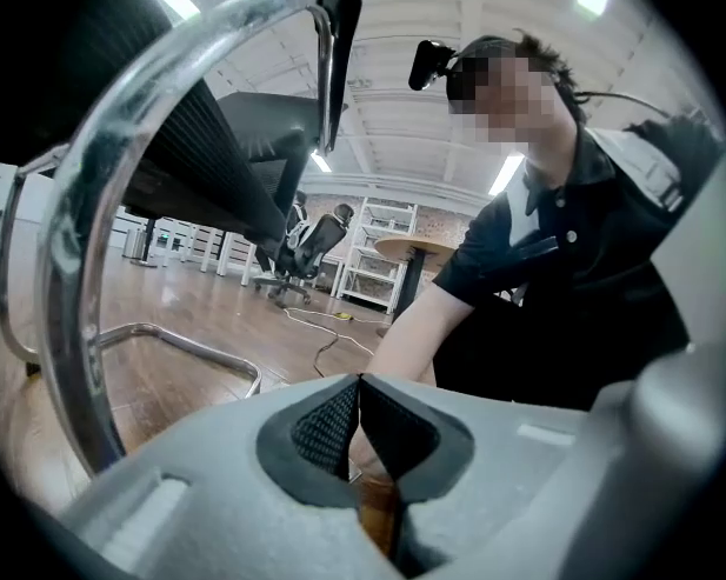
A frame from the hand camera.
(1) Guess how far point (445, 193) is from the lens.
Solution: about 3.07 m
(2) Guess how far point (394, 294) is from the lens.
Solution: about 3.09 m
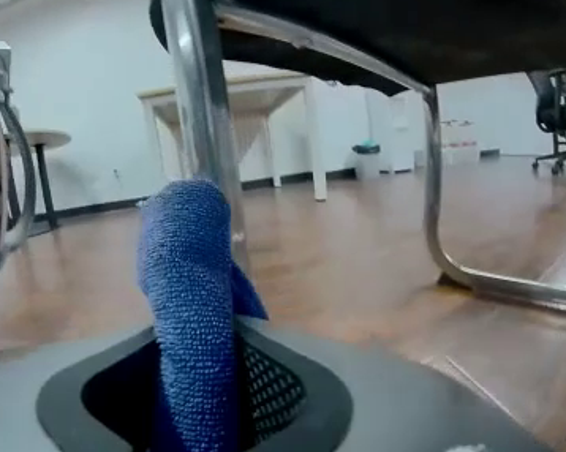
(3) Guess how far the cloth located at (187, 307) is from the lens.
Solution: about 0.08 m
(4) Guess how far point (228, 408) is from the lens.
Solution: about 0.08 m
